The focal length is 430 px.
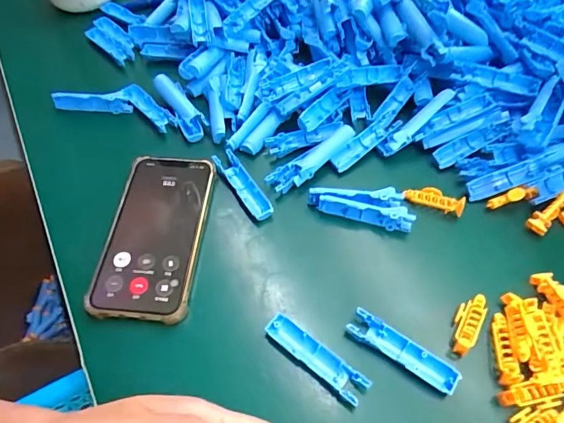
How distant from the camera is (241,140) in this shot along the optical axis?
0.40m

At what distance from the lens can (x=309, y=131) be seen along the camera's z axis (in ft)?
1.32

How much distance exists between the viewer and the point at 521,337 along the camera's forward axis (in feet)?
0.96

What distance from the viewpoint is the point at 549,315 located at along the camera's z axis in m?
0.31

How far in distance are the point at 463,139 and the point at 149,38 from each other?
1.177ft

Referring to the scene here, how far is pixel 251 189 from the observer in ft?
1.24

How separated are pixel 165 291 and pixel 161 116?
19.3 centimetres

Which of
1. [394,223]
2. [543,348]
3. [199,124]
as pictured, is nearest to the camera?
[543,348]

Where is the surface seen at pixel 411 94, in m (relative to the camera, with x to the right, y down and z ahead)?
(0.129, -0.117, 0.436)

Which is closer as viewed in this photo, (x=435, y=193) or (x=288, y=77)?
(x=435, y=193)

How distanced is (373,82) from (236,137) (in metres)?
0.15

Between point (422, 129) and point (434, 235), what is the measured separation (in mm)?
97

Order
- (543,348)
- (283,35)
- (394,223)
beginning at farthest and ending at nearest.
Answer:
(283,35)
(394,223)
(543,348)

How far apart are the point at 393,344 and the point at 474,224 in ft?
0.46

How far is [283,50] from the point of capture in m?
0.47

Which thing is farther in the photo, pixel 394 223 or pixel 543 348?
pixel 394 223

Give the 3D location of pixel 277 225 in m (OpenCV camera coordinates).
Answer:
(-0.005, 0.013, 0.422)

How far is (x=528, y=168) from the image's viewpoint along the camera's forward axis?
0.38 meters

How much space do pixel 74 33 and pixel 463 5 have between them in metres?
0.45

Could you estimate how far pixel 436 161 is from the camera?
0.40m

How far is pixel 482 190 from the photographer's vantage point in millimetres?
375

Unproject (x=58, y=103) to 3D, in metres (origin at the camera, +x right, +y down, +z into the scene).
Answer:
(-0.227, -0.110, 0.438)

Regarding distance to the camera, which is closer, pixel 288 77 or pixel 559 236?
pixel 559 236
